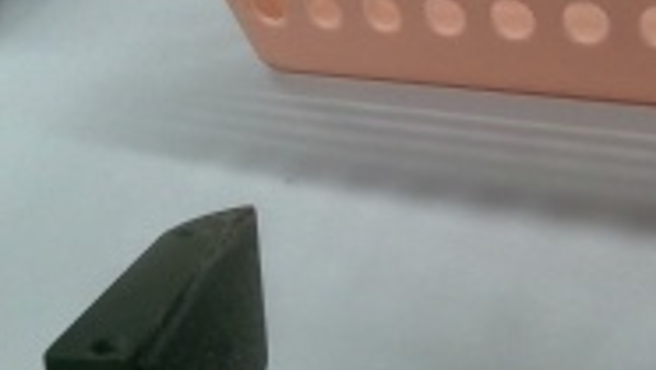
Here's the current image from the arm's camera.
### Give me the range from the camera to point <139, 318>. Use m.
0.076 m

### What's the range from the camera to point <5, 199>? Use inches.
8.1 in

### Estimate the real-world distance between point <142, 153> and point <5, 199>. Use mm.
36 mm

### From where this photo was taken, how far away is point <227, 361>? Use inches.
3.6 in

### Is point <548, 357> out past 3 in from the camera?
yep

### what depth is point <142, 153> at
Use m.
0.200 m

